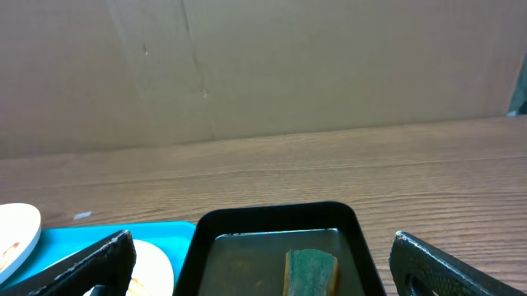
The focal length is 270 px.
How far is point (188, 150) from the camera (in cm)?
62.1
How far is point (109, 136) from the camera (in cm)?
66.7
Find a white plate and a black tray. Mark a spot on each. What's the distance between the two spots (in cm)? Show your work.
White plate: at (19, 214), depth ≈ 39.6 cm
Black tray: at (245, 237), depth ≈ 34.5 cm
Difference across the image ≈ 34.2 cm
Depth difference = 39.6 - 34.5 = 5.1 cm
Total distance = √(difference across the image² + depth difference²) = √(34.2² + 5.1²) = 34.6 cm
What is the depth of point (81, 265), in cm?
6.8
